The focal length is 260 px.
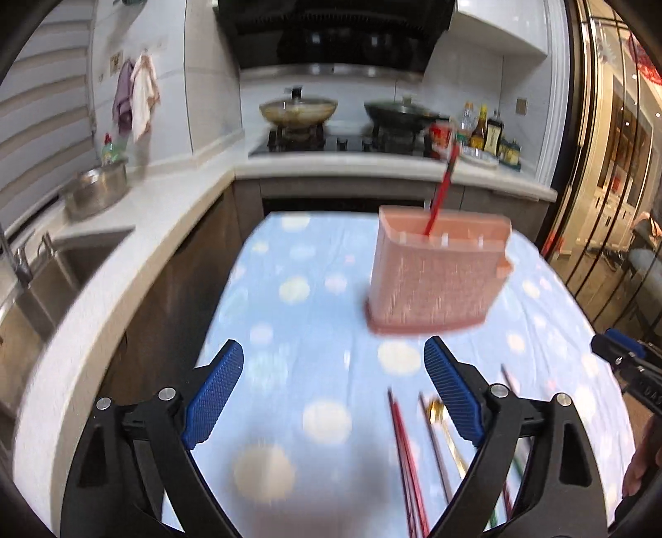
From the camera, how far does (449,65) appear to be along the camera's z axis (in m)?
0.921

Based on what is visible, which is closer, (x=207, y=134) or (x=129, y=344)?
(x=129, y=344)

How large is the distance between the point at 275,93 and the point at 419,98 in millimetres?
739

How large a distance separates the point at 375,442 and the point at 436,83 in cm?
148.5

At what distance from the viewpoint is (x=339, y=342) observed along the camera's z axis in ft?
1.010

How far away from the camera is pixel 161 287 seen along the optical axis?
0.395 meters

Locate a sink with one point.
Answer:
(62, 264)

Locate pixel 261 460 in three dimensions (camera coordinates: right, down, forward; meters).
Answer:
(-0.068, 0.186, 0.189)

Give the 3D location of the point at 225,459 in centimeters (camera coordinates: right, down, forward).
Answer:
(-10.5, 18.9, 18.4)

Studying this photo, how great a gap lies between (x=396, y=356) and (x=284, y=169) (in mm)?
647

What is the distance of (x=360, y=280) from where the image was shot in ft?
1.305

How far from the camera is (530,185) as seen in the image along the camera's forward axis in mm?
775

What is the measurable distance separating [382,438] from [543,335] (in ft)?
1.039

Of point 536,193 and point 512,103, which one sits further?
point 512,103

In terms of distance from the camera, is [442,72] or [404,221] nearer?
[404,221]

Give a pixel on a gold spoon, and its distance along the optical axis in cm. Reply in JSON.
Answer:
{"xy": [437, 410], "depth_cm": 23.3}

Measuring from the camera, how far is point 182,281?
1.552ft

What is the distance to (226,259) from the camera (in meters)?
0.734

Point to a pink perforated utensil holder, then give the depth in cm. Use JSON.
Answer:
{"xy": [439, 277], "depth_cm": 25.4}

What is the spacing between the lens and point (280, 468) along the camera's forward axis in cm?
18.5
